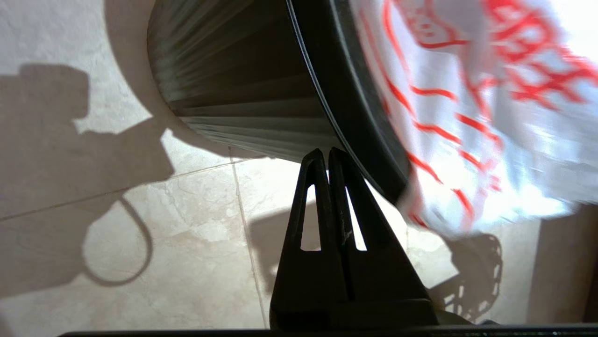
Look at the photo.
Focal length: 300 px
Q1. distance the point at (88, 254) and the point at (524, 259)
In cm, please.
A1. 95.8 cm

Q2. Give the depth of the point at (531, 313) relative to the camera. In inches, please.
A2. 33.2 in

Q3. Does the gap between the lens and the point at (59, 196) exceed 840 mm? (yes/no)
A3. no

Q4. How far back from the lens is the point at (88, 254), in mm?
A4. 381 mm

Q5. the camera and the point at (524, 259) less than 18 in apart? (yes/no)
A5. no

